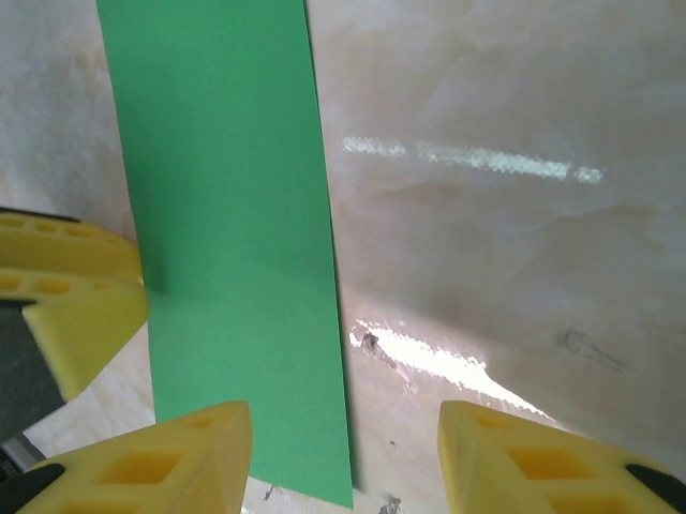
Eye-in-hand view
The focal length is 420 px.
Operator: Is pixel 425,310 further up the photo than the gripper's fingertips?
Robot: Yes.
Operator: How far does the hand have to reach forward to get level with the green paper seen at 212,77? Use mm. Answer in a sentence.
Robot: Depth-wise, along the approach, the green paper seen at 212,77 lies in front of the fingers by 77mm.
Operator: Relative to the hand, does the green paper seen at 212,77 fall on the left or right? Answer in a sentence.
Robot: Relative to the end effector, the green paper seen at 212,77 falls on the left.
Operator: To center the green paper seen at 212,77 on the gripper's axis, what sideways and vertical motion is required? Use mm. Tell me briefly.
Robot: Move the gripper 42mm to the left and 67mm up.
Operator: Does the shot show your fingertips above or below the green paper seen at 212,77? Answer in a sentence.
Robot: In the shot, the fingertips are below the green paper seen at 212,77.
